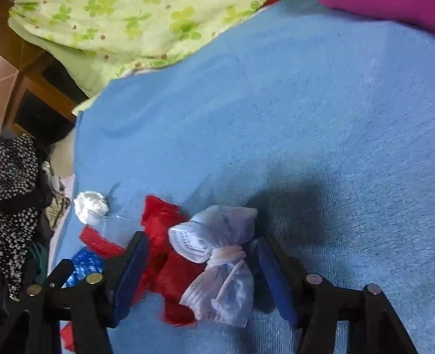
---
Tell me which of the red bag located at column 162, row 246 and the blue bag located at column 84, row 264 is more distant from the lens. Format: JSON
{"answer": "blue bag"}
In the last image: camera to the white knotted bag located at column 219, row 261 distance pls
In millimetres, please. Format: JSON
{"answer_mm": 120}
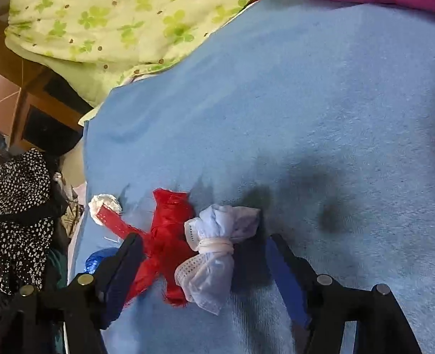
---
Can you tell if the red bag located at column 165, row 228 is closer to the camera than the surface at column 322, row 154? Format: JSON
{"answer": false}
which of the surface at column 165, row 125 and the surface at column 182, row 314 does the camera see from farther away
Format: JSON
{"answer": "surface at column 165, row 125"}
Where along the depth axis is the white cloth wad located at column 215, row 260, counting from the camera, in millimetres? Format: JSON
{"answer_mm": 132}
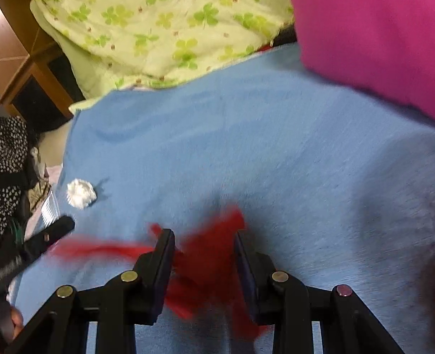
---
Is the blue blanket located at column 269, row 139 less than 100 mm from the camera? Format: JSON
{"answer": false}
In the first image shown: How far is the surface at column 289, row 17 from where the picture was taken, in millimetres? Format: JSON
{"answer_mm": 312}
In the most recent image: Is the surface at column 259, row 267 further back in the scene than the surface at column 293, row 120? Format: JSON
{"answer": false}
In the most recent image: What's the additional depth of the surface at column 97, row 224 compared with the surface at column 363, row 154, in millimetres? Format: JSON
{"answer_mm": 113}
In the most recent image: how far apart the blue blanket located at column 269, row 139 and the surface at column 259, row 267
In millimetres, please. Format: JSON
{"answer_mm": 218}
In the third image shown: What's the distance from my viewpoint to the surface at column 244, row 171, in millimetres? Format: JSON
{"answer_mm": 261}
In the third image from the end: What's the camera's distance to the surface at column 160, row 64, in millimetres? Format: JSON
{"answer_mm": 526}
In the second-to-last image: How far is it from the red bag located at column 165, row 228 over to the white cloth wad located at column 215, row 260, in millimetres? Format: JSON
{"answer_mm": 68}
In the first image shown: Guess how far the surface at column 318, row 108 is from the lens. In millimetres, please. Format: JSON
{"answer_mm": 167}
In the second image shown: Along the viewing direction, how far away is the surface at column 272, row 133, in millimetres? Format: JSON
{"answer_mm": 189}
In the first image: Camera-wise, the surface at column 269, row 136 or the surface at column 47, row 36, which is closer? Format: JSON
{"answer": "surface at column 269, row 136"}
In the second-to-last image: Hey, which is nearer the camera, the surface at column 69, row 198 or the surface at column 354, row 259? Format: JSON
{"answer": "surface at column 354, row 259"}
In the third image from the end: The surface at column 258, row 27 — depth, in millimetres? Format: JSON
{"answer_mm": 344}
